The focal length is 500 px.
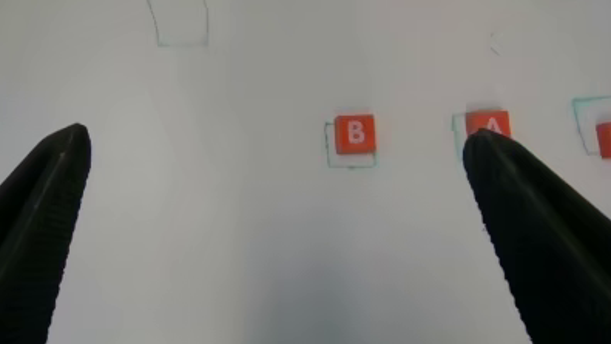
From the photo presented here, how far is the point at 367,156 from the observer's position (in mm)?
426

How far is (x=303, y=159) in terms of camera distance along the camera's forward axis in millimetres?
417

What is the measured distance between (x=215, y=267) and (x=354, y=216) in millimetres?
121

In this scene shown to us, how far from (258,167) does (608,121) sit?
0.30 m

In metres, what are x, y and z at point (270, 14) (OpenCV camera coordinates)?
(-0.030, -0.135, 0.423)

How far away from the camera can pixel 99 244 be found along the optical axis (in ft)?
1.26

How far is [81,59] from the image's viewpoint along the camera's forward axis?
0.39 m

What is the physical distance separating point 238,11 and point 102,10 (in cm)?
11.6

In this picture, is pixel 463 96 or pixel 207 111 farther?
pixel 463 96

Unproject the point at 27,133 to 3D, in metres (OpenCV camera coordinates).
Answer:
(-0.228, -0.031, 0.380)

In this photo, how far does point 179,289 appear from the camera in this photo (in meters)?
0.39

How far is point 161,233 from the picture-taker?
39.2 centimetres

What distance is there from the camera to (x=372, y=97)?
1.415ft

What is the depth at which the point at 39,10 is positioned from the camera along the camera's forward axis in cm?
39.1

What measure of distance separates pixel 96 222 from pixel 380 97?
257 mm

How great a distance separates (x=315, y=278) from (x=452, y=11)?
258 millimetres

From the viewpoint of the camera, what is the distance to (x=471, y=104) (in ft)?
1.46

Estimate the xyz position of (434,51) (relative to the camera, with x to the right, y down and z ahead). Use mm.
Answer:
(108, -103, 444)

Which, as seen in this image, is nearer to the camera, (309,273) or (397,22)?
(309,273)

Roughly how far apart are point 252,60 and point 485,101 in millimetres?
201

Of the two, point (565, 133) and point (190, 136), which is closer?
point (190, 136)
